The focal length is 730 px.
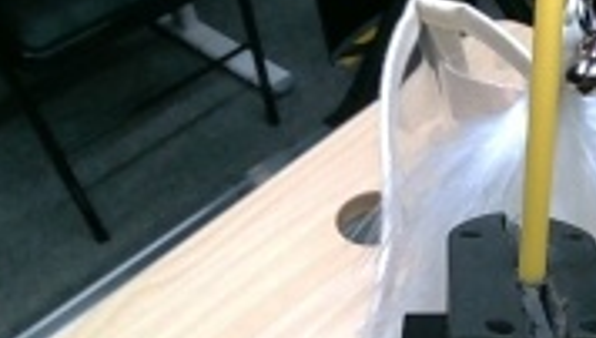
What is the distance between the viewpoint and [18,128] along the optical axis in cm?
180.3

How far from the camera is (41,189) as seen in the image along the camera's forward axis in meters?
1.63

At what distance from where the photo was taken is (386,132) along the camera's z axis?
238 mm

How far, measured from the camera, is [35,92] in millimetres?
1903

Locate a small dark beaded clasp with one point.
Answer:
(590, 48)

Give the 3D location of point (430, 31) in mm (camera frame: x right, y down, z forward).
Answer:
(51, -52, 277)

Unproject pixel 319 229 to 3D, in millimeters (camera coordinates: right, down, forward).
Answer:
(16, 40, 487)

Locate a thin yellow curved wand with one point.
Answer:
(544, 92)

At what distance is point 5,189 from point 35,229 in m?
0.16

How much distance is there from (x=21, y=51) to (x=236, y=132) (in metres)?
0.53

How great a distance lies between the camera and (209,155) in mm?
1617

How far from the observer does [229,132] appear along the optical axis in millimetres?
1663

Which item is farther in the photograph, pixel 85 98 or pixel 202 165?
pixel 85 98

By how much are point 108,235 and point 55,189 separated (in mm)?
206

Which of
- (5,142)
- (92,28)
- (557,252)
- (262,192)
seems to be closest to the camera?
(557,252)

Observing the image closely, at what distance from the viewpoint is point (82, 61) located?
1963 millimetres

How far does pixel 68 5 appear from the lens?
1.25 metres

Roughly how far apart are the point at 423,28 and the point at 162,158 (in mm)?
1400

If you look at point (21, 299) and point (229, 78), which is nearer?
point (21, 299)
